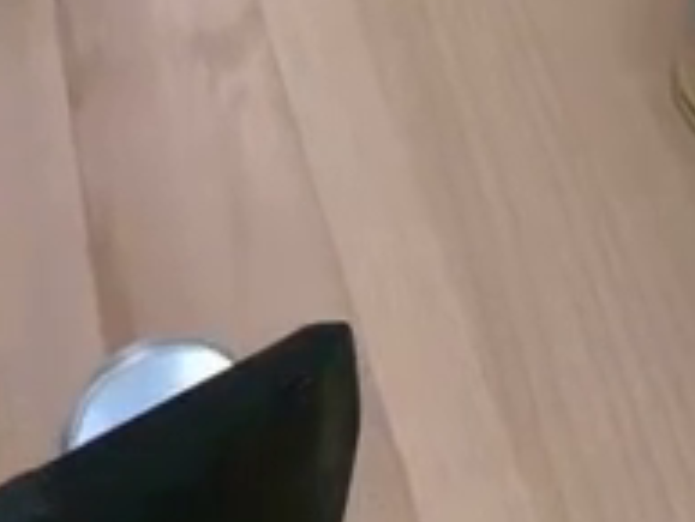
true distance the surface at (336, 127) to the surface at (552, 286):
9.5 cm
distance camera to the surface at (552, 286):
36.7 cm
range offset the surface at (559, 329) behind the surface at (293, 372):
26.4 cm
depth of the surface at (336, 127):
40.8 cm
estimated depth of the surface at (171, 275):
56.3 cm
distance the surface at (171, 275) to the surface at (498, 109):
21.4 cm
